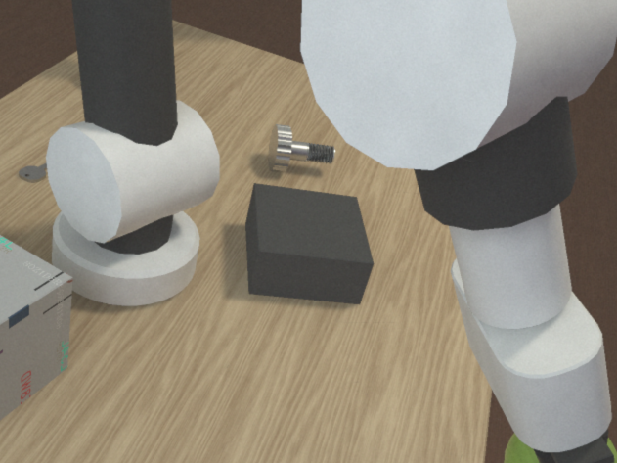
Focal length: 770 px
The distance between the lens and the box at (306, 245) is 63.0 centimetres.
The distance from the camera to the bolt at (294, 150) is 78.6 centimetres.
The box at (306, 245) and the bolt at (294, 150) sit about 18.2 centimetres from each other.
The distance from the camera to pixel (245, 232) exceeds that to pixel (122, 47) by 18.9 centimetres.
The key at (33, 173) has a depth from the camera of 70.2 centimetres.
The camera is separated from pixel (82, 248) by 58.6 centimetres.
In terms of distance to the camera, between pixel (42, 439) and pixel (279, 261) the larger belongs to pixel (279, 261).
